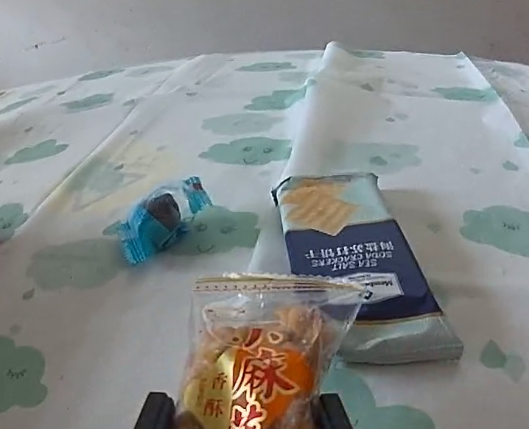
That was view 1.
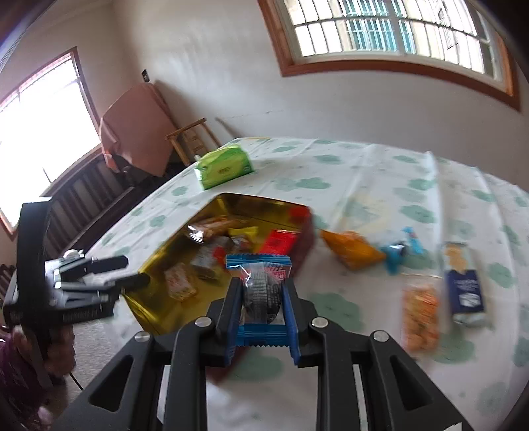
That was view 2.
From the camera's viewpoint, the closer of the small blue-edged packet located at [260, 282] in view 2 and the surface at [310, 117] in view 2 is the small blue-edged packet located at [260, 282] in view 2.
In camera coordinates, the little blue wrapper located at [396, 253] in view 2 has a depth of 0.200 meters.
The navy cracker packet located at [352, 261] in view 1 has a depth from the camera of 0.184 meters.
